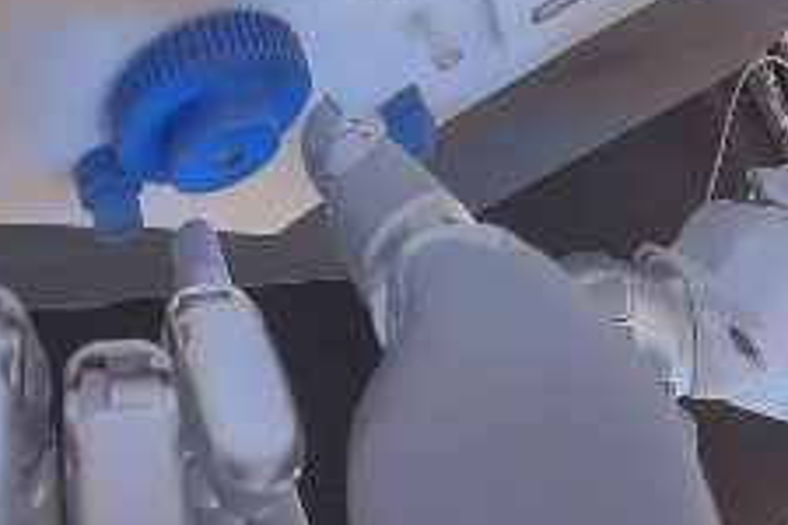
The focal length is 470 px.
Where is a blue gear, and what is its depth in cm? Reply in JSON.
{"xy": [208, 99], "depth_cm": 11.5}
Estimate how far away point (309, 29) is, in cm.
13.0
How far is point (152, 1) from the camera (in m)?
0.094
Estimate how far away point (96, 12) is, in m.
0.088
